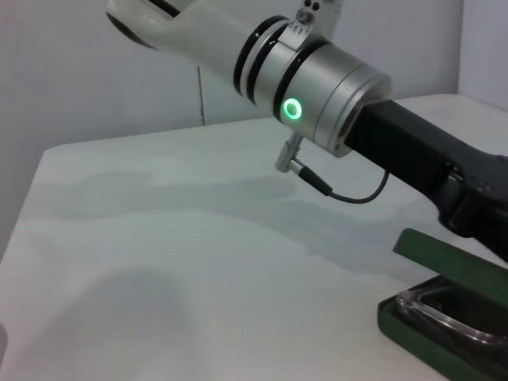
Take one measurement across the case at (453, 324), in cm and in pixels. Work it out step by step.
Physical size ≈ 6.8 cm
Edge pixels: (434, 368), (482, 259)
Apparent size = √((482 − 434)² + (368 − 259)²) = 119 px
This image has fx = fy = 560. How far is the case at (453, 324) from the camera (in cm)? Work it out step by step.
Depth = focal length × physical size ÷ apparent size = 560 × 6.8 ÷ 119 = 32.0 cm
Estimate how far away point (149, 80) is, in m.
0.764
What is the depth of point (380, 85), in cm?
35.1
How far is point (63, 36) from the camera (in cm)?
72.4
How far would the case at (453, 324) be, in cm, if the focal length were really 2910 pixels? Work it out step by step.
Depth = focal length × physical size ÷ apparent size = 2910 × 6.8 ÷ 119 = 166.3 cm
